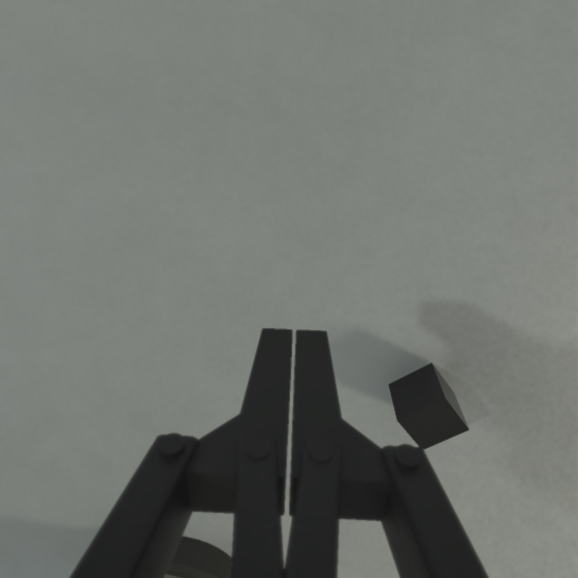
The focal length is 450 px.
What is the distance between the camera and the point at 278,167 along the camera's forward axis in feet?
0.551

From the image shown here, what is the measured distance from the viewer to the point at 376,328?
0.667 feet

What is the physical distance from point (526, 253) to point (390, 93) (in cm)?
8.5

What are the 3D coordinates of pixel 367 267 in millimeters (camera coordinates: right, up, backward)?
(33, 9, -188)

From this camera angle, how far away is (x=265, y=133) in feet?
0.531

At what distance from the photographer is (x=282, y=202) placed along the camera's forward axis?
6.88 inches

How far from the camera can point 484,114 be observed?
0.157 m

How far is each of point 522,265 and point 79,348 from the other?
0.199m

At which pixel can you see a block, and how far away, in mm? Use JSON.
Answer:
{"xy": [427, 407], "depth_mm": 195}

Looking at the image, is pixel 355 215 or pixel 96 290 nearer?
pixel 355 215

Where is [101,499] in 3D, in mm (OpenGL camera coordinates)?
(-112, -125, -271)

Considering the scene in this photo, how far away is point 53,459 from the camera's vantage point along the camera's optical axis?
10.00 inches

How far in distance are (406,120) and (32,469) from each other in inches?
10.49

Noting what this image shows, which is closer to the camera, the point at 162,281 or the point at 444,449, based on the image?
the point at 162,281

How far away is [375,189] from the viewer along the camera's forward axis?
6.74 inches

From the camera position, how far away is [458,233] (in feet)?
0.588

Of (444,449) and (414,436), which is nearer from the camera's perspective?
(414,436)

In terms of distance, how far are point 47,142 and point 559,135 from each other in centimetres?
18.3
